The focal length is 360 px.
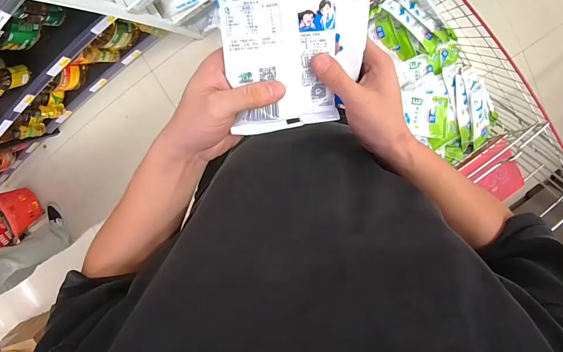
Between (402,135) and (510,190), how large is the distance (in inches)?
29.34

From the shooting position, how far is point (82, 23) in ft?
2.971

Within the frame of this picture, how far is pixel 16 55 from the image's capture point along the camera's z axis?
35.68 inches

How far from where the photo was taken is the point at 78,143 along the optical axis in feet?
5.351

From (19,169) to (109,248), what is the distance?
1806mm

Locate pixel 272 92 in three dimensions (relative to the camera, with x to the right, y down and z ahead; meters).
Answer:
(-0.007, -0.072, 0.306)

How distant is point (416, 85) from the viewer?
0.913 m

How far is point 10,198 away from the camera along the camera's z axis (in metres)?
1.565

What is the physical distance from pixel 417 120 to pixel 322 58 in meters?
0.688

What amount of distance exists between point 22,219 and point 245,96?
6.270 feet

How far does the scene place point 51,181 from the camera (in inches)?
66.74

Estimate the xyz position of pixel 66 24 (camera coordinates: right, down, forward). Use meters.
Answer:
(-0.666, -0.488, 0.909)

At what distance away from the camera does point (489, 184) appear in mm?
836

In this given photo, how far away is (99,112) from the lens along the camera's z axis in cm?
156.4

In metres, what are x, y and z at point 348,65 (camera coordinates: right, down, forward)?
(0.068, -0.107, 0.336)

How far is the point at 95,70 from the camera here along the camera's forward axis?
1.393 m
